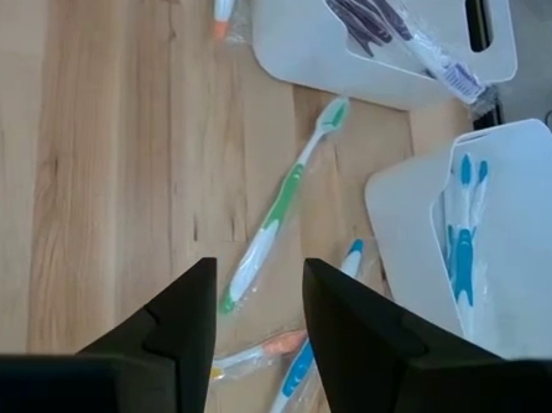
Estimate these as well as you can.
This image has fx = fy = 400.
Counting only the direction the gripper points, the green toothbrush at 279,207 is ahead of the jaw tips by 6.6 inches.
With the gripper as reference, the green toothbrush at 279,207 sits to the right.
